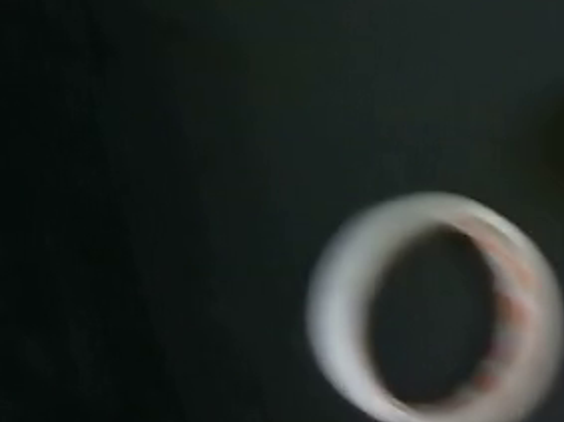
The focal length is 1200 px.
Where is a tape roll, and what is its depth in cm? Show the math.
Pixel: (497, 399)
Edges: (379, 421), (495, 214)
Size in the image = √((495 - 379)² + (421 - 214)²) = 237 px
True size ≈ 10.1 cm
Depth = focal length × true size / size in the image = 1200 × 10.1 / 237 = 51.1 cm
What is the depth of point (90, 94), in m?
0.464
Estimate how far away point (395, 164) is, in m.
0.505
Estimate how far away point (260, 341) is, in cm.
47.4
